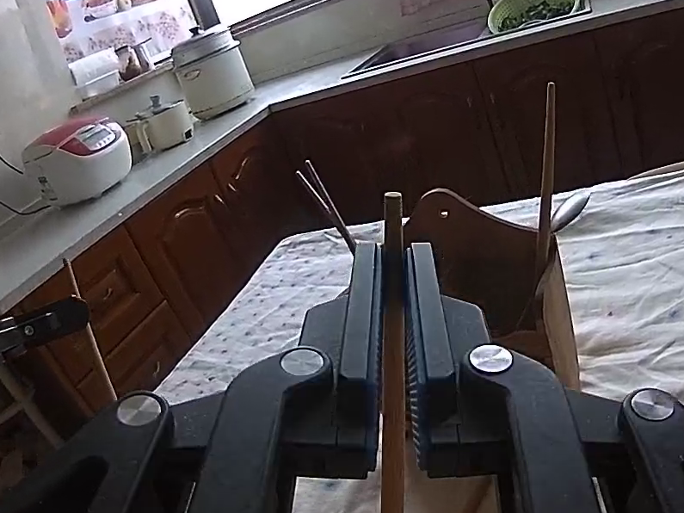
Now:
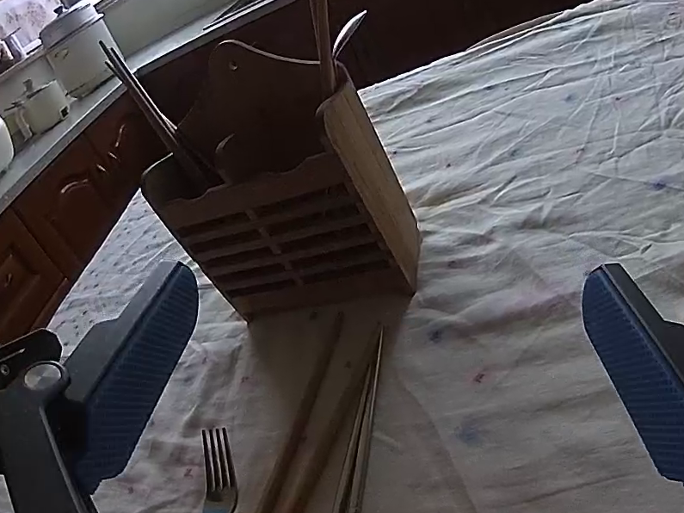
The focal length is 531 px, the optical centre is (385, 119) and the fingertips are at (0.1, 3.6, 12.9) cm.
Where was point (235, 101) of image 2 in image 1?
[439, 245]
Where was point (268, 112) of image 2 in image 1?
[469, 253]
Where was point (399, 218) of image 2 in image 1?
[570, 370]
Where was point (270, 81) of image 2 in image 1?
[475, 236]
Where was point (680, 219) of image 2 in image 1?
out of view
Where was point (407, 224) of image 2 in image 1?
[574, 374]
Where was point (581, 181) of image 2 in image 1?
out of view
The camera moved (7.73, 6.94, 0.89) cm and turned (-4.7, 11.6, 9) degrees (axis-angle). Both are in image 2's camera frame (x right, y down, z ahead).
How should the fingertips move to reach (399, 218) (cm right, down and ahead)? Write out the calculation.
Same point in image 1: (570, 370)
Lens distortion: too large to triangulate
Estimated depth ~ 35.4 cm
Right of the camera = (x - centre x) * depth / focal length = (399 - 385) * 35.4 / 531 = 0.9 cm
Down from the camera = (y - centre y) * depth / focal length = (218 - 119) * 35.4 / 531 = 6.6 cm
From the fingertips = (right, down, depth) - fingertips = (0.9, 6.6, 35.4) - (0.1, 3.6, 12.9) = (0.8, 3.0, 22.5) cm
Between the fingers? no
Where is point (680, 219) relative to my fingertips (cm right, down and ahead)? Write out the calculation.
Same point in image 1: out of view, so can't triangulate
Estimated depth ~ 28.0 cm
Right of the camera ~ 17.7 cm
Down from the camera ~ 6.0 cm
From the fingertips = (right, down, depth) - fingertips = (17.7, 6.0, 28.0) - (0.1, 3.6, 12.9) = (17.6, 2.4, 15.1) cm
Between the fingers? no
